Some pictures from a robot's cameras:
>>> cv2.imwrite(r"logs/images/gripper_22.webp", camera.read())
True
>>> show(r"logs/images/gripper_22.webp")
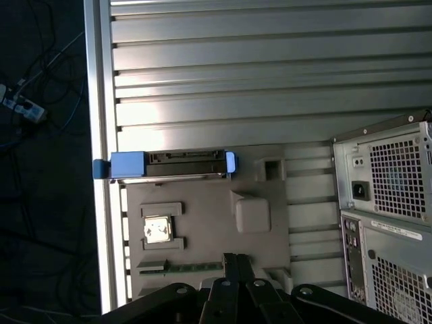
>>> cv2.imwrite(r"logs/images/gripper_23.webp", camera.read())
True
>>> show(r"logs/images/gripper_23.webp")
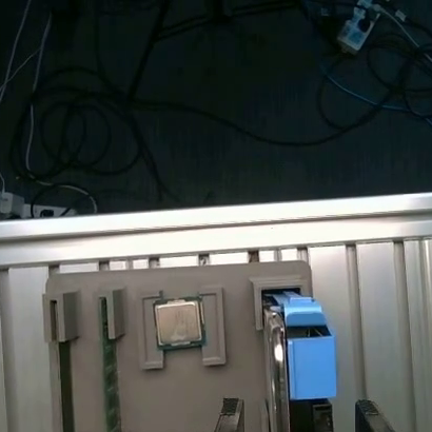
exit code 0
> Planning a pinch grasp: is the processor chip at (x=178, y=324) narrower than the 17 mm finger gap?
no
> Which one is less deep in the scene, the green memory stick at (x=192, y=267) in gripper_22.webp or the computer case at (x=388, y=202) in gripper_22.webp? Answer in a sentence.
Between the green memory stick at (x=192, y=267) in gripper_22.webp and the computer case at (x=388, y=202) in gripper_22.webp, the one closer to the camera is the computer case.
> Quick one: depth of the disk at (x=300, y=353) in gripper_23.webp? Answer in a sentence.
The photo places the disk at (x=300, y=353) in gripper_23.webp at a depth of 177 mm.
